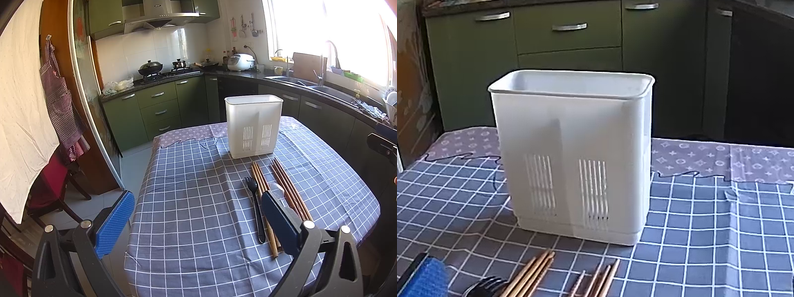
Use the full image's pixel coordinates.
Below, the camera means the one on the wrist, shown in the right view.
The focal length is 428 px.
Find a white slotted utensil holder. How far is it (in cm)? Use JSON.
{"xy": [574, 157], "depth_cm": 37.8}
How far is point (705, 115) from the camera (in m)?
2.078
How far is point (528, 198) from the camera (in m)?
0.419
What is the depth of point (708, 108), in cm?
201.6
